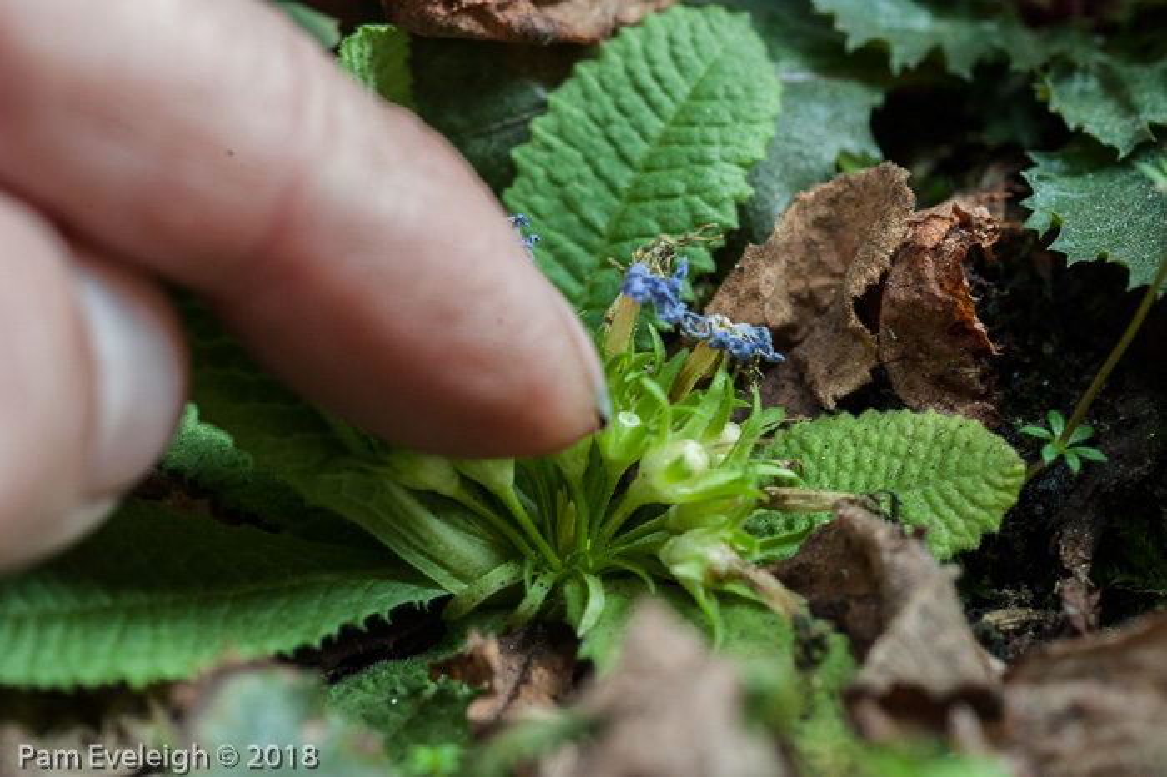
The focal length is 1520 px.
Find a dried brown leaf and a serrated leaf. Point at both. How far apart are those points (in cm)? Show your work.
Dried brown leaf: at (824, 277), depth ≈ 14.0 cm
Serrated leaf: at (330, 462), depth ≈ 11.3 cm
Offset across the image ≈ 4.4 cm
Depth offset = 14.0 - 11.3 = 2.7 cm
Straight-line distance = √(offset across the image² + depth offset²) = √(4.4² + 2.7²) = 5.2 cm
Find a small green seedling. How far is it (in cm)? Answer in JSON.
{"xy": [1064, 444], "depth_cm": 12.2}
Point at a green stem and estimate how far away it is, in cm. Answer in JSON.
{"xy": [529, 526], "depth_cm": 11.7}
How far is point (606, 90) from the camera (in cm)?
14.4
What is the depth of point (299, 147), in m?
0.098
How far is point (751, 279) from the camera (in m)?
0.138
